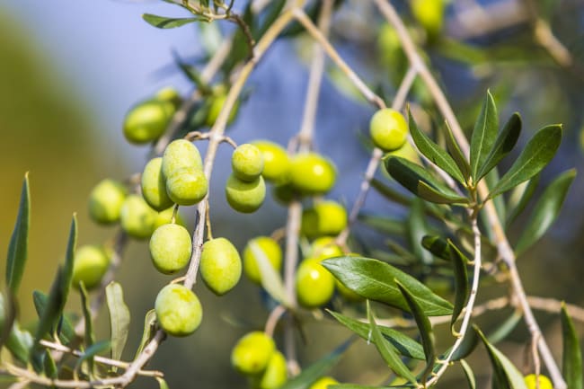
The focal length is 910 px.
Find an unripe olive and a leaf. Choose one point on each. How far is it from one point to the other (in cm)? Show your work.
Unripe olive: at (220, 265), depth ~ 32.6 cm
Leaf: at (384, 284), depth ~ 34.8 cm
Offset across the image ~ 6.2 cm
Depth offset = 34.8 - 32.6 = 2.2 cm
Straight-line distance = sqrt(offset across the image**2 + depth offset**2) = sqrt(6.2**2 + 2.2**2) = 6.6 cm
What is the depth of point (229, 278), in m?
0.329
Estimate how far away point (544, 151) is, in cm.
34.1
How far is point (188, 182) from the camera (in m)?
0.318
